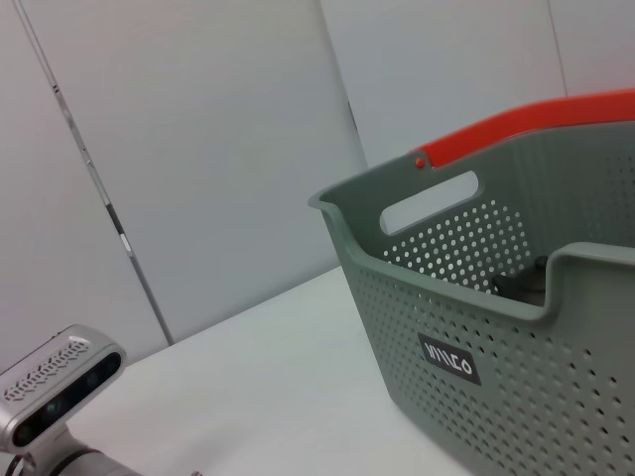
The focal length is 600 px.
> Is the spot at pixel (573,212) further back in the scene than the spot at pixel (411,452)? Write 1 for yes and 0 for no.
1
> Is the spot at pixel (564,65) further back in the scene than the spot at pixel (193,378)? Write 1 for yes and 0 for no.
0
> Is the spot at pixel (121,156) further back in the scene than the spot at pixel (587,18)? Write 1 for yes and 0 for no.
1
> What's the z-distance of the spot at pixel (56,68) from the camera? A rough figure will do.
75 cm
